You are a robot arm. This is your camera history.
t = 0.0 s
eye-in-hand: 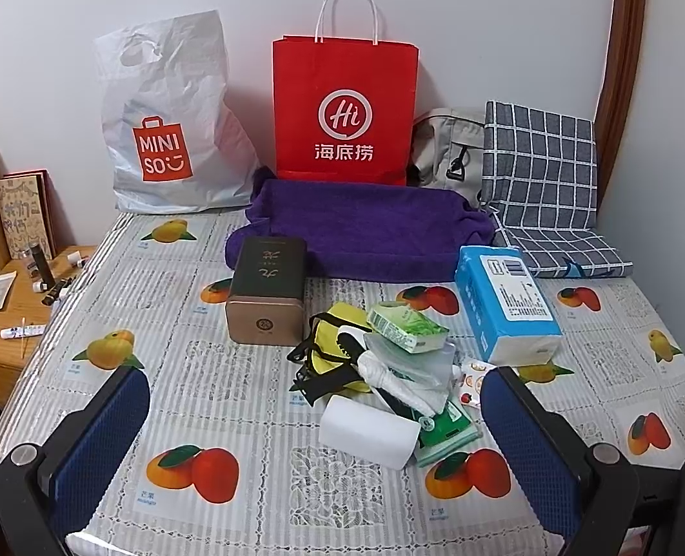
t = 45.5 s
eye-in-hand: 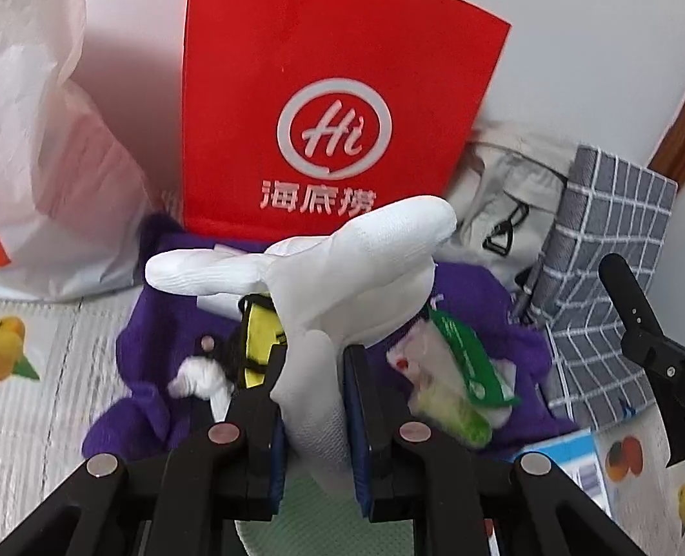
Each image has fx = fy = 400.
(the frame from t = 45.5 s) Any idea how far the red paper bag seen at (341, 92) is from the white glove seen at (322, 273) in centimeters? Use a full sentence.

The straight-line distance between the red paper bag seen at (341, 92) and the white glove seen at (322, 273) is 19.2 cm.

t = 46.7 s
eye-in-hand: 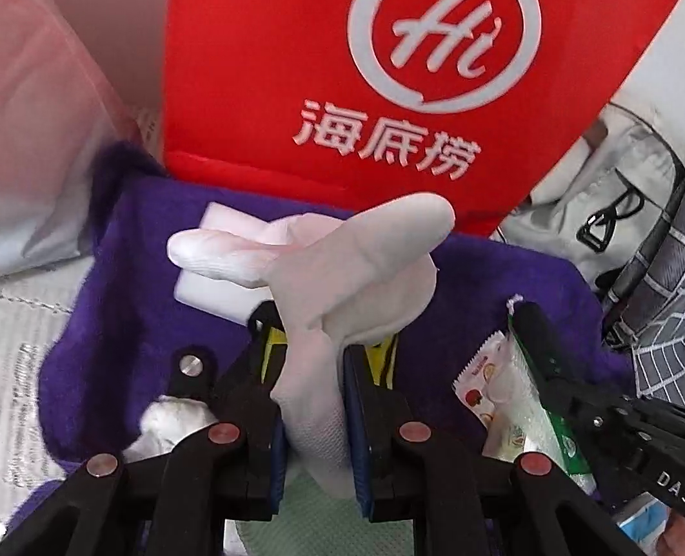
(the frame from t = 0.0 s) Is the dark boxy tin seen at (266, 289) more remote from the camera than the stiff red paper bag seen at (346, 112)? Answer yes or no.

no

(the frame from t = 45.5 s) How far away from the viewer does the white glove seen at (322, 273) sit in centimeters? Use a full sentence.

The distance from the camera to the white glove seen at (322, 273) comes out to 11.0 cm.

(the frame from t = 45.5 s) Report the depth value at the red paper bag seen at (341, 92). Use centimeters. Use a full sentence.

In camera coordinates, the red paper bag seen at (341, 92) has a depth of 25.4 cm.

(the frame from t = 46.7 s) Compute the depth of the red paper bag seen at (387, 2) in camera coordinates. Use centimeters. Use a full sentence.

The distance between the lens and the red paper bag seen at (387, 2) is 12.5 cm.

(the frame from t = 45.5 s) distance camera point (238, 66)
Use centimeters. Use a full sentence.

Looking through the camera, point (238, 66) is about 22.8 cm away.

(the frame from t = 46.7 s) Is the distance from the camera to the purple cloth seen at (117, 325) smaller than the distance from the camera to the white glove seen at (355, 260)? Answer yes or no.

no

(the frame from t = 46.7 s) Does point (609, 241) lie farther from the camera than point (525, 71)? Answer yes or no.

yes

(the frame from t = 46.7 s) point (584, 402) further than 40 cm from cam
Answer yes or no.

no

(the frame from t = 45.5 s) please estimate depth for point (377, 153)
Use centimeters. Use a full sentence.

Point (377, 153) appears at a camera distance of 29.9 cm.

